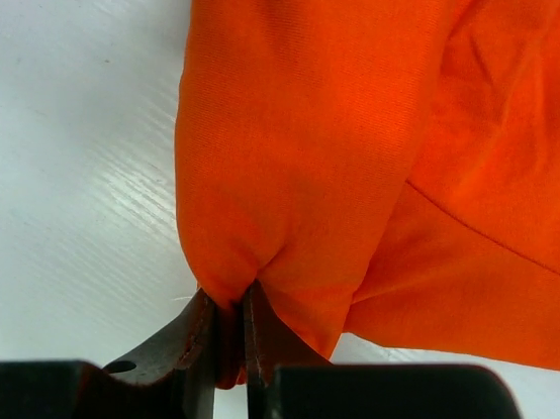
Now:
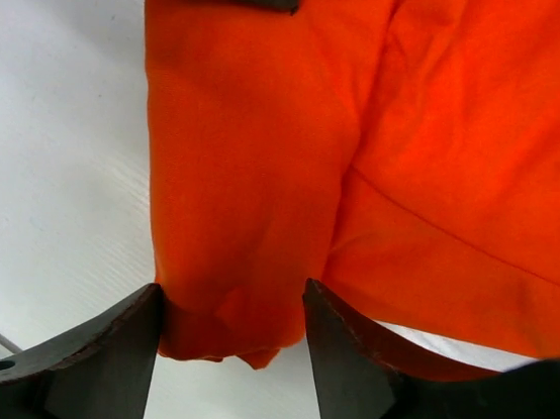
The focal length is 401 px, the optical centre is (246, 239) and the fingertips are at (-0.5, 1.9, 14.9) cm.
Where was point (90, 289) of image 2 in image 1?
[88, 295]
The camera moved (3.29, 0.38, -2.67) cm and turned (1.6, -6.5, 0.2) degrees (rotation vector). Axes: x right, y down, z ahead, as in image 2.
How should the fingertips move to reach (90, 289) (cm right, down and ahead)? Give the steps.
Match in image 1: (88, 295)
Lens distortion: small
With the camera's turn undone = (88, 295) rotated by (-1.6, 6.5, -0.2) degrees = (138, 305)
Shift in x = 138 - 90 = 48 px
Pixels from centre = 138 - 246 = -108 px
Depth = (focal length × move right - pixels from centre × move ahead) / shift = (401 × 3.29 - (-108) × (-2.67)) / 48 = (1319.29 - 288.36) / 48 = 1030.93 / 48 = 21.5 cm
Right of the camera = (x - centre x) × depth / focal length = (90 - 246) × 21.5 / 401 = -8.4 cm
Down from the camera = (y - centre y) × depth / focal length = (289 - 239) × 21.5 / 401 = 2.7 cm
From the fingertips = (right, down, depth) - fingertips = (-8.4, 2.7, 21.5) - (-0.5, 1.9, 14.9) = (-7.9, 0.8, 6.6) cm
Between the fingers? no
